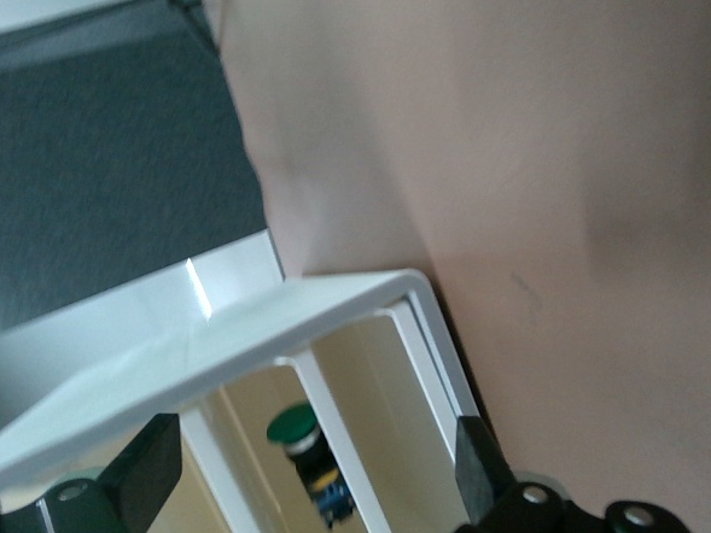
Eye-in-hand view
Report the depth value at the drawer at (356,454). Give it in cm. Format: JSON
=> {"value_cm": 26.7}
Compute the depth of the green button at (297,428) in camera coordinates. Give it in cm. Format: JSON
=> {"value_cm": 30.2}
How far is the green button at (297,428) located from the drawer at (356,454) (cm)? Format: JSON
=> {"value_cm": 5.2}
